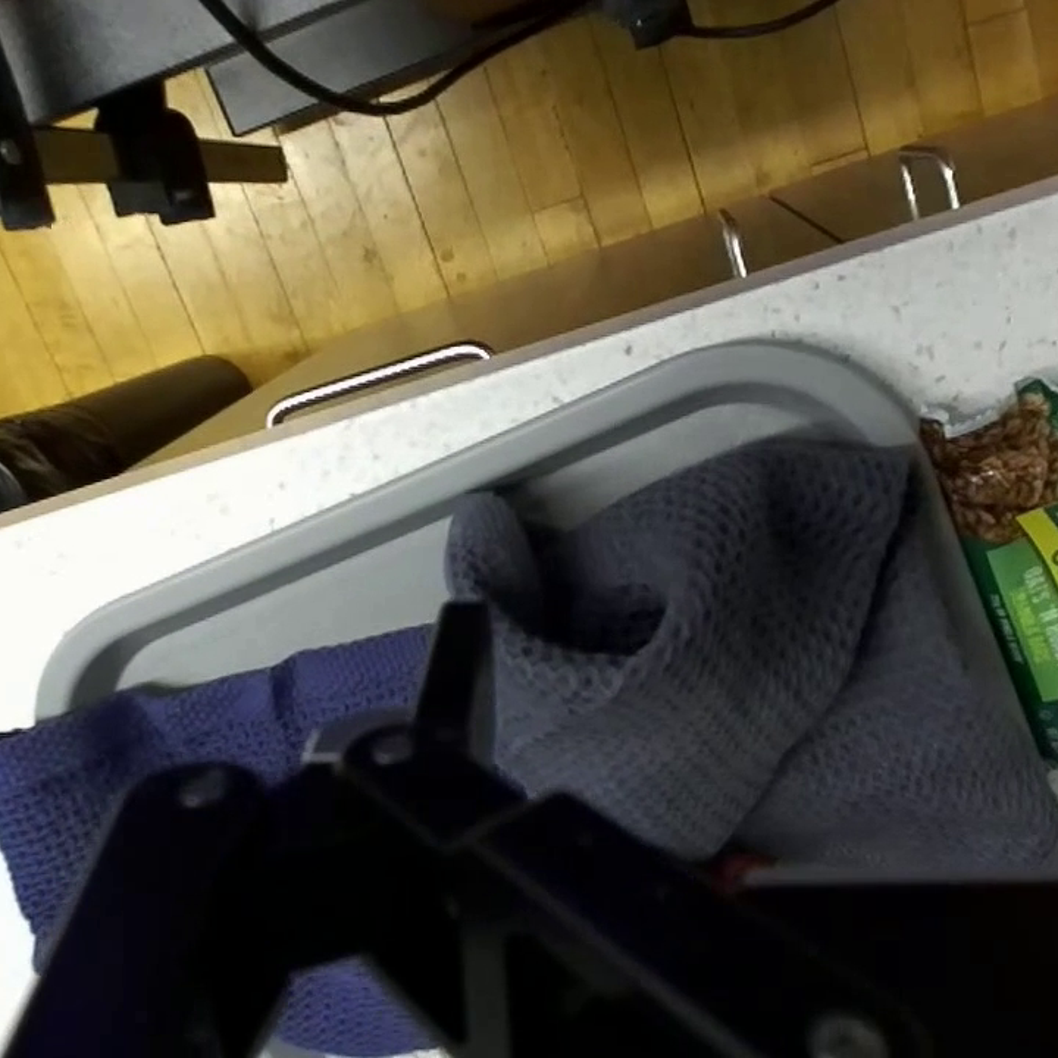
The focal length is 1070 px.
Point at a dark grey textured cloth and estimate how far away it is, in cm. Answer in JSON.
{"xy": [742, 700], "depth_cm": 26.8}
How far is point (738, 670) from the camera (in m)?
0.263
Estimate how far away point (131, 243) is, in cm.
120.7
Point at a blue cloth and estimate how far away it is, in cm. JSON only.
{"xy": [50, 773], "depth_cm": 33.7}
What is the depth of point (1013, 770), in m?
0.307
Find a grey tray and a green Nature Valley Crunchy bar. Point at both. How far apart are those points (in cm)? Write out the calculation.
Grey tray: at (331, 582), depth ≈ 34.9 cm
Green Nature Valley Crunchy bar: at (1044, 545), depth ≈ 30.7 cm
Difference in the image plane ≈ 21.4 cm
Depth difference = 34.9 - 30.7 = 4.2 cm
Distance = √(difference in the image plane² + depth difference²) = √(21.4² + 4.2²) = 21.8 cm
